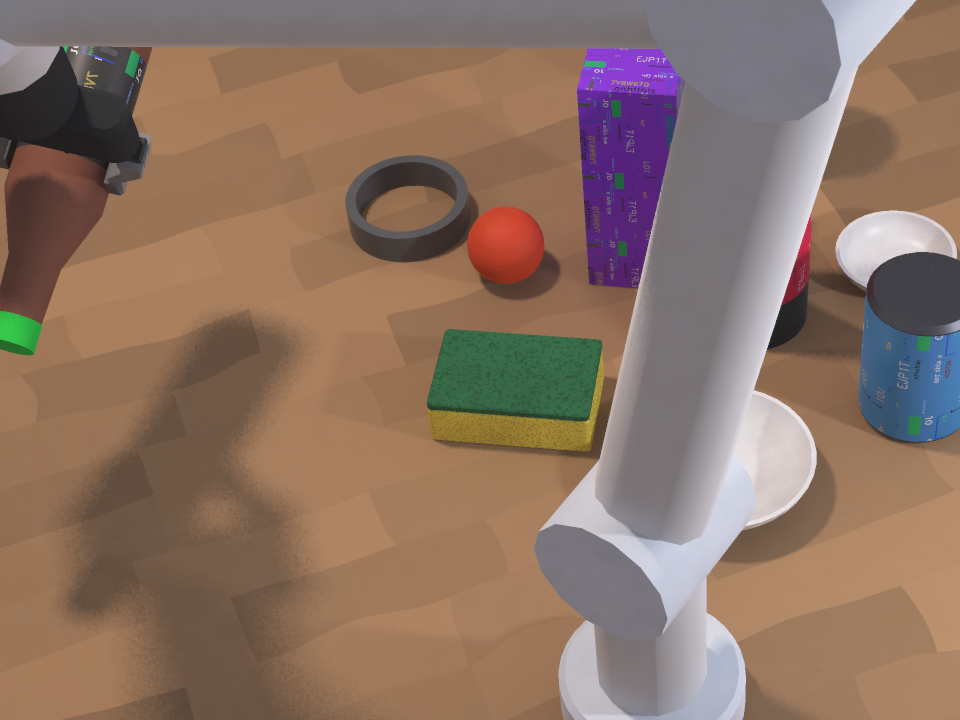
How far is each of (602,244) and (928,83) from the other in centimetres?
33.2

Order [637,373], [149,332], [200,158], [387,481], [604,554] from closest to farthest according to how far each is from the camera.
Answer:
[637,373], [604,554], [387,481], [149,332], [200,158]

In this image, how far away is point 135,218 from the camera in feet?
5.03

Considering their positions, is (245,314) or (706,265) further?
(245,314)

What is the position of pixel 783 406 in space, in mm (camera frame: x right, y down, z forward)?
(199, 30, 1312)

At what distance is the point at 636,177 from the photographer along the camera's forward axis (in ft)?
4.45

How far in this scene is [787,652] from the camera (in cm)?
121.5

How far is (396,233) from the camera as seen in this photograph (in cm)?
146.2

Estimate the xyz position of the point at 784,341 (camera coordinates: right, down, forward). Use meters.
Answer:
(0.211, -0.013, 1.387)

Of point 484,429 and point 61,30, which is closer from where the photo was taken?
point 61,30

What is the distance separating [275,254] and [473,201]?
15.5 cm

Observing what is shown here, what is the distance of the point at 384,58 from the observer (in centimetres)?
164.1

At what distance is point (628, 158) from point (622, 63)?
65mm

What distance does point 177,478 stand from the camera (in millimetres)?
1351

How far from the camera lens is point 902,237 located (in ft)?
4.72

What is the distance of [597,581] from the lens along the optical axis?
3.448ft

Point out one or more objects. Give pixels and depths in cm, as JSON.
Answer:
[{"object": "box", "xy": [624, 155], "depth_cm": 134.5}, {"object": "ball", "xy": [505, 245], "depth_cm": 141.1}]

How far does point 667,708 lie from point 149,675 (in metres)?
0.33
